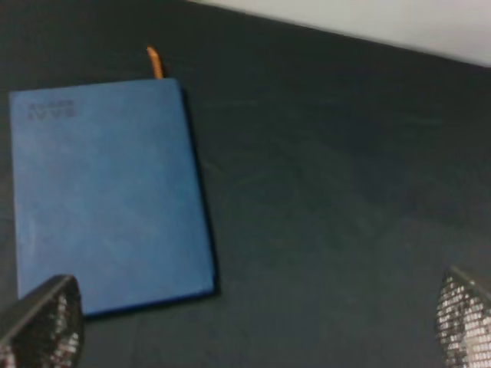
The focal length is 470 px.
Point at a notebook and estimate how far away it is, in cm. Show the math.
Location: (108, 192)
Endpoints: (96, 84), (121, 312)
Span in pixels = √((121 - 96)² + (312 - 84)²) = 229 px
Actual span ≈ 21.9 cm
Depth = focal length × actual span / span in pixels = 470 × 21.9 / 229 = 44.9 cm
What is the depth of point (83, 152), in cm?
42.8
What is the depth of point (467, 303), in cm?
10.0
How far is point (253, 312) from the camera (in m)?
0.413
